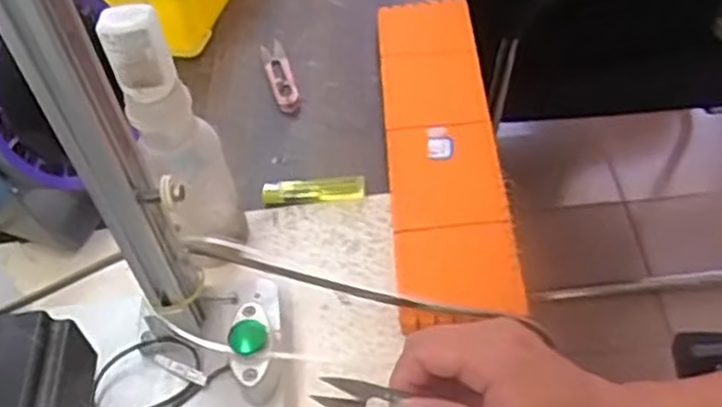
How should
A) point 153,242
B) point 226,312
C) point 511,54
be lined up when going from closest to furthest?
point 153,242 → point 226,312 → point 511,54

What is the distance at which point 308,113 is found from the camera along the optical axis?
0.65 meters

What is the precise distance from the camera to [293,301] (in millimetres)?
520

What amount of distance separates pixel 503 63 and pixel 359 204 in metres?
0.42

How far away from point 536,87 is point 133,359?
0.64 m

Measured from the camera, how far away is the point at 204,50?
71.8 centimetres

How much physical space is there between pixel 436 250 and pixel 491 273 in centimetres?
4.2

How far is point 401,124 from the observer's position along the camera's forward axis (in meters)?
0.61

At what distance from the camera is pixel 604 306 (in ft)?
4.13

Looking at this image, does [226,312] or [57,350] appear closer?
[57,350]

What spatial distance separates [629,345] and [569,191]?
1.222 feet

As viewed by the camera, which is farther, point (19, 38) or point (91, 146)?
point (91, 146)

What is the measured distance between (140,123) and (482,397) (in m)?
0.26

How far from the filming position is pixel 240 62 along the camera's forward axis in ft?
2.33

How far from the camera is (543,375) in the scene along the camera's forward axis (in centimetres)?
38.9

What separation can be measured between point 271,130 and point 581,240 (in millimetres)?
862

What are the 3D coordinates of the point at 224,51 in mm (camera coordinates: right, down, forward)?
(-129, -142, 722)

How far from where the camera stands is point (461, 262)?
0.52 m

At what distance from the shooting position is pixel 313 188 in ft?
1.92

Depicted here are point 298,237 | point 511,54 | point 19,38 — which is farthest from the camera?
point 511,54

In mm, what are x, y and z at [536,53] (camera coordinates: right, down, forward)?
(198, -168, 906)

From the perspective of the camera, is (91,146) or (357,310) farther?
(357,310)

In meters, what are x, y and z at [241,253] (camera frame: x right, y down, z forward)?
(-0.078, 0.033, 0.497)
